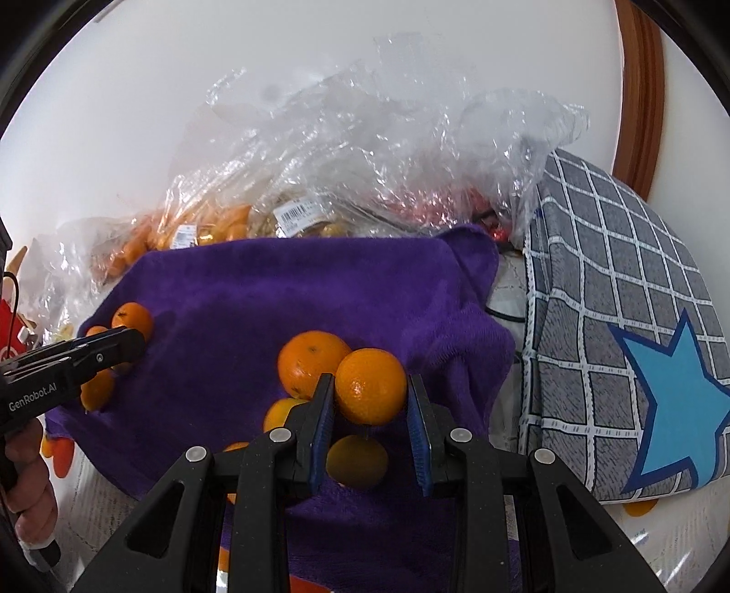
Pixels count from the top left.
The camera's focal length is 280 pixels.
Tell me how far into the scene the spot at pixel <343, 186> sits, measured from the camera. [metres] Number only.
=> 0.243
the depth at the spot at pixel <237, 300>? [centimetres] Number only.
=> 22.0
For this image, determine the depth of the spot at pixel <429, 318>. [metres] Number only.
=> 0.158
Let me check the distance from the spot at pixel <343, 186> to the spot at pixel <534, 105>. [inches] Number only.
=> 7.9
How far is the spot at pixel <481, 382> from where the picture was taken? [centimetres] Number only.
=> 12.0
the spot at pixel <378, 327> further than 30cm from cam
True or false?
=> false
